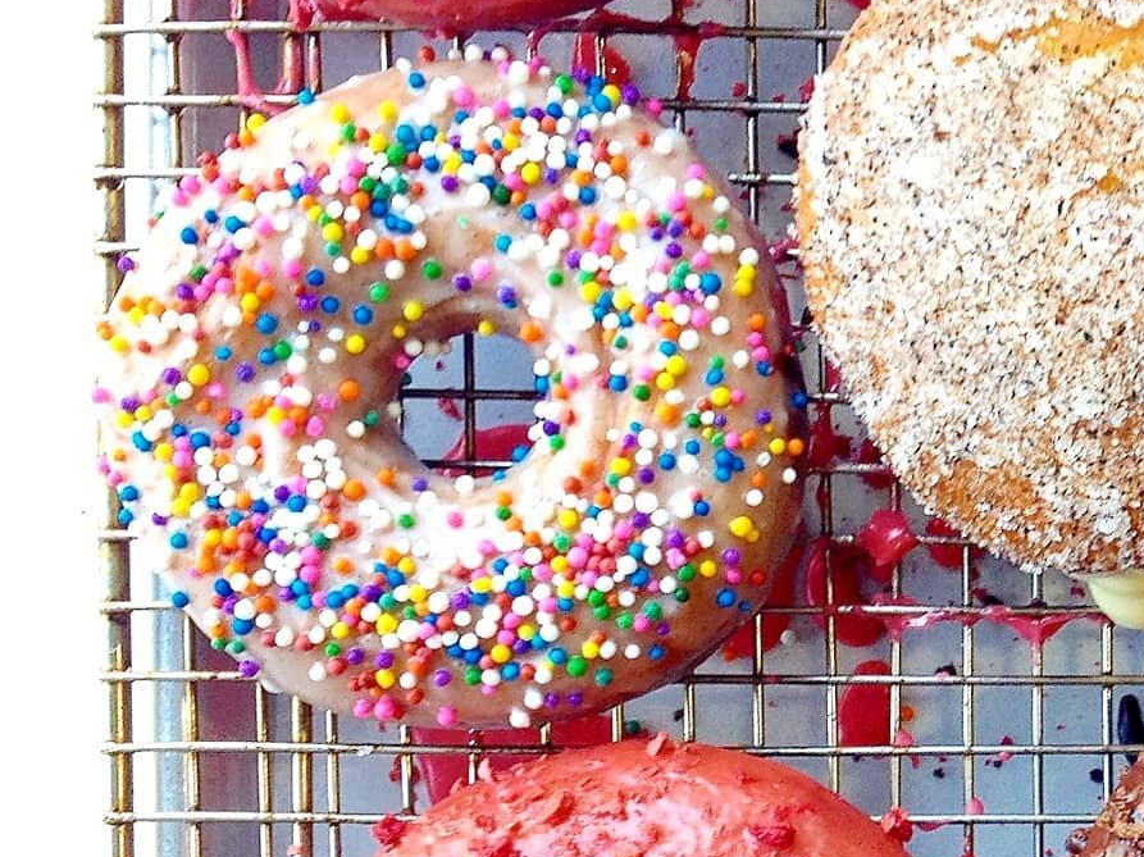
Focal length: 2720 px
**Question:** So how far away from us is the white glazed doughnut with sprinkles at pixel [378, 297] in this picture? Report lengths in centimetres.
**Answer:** 36.2 cm

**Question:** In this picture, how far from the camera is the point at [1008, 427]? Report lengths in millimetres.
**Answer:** 344 mm

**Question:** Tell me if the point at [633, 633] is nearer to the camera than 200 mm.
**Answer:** no

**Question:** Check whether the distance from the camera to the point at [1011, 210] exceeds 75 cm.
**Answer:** no

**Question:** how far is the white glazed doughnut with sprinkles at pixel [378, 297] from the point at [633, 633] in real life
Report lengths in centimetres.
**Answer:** 5.6 cm

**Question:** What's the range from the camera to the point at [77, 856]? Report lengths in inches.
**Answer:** 15.9 in

